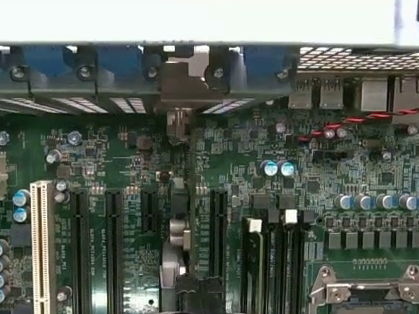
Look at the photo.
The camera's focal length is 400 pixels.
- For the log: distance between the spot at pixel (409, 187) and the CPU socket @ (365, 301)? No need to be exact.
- 8 centimeters
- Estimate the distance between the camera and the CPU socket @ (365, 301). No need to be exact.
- 25 centimeters
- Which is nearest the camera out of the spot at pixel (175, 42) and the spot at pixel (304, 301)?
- The spot at pixel (175, 42)
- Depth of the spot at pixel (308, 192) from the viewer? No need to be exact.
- 24 centimeters
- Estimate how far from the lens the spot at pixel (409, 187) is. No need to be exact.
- 25 centimeters
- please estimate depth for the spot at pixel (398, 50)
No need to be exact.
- 9 centimeters
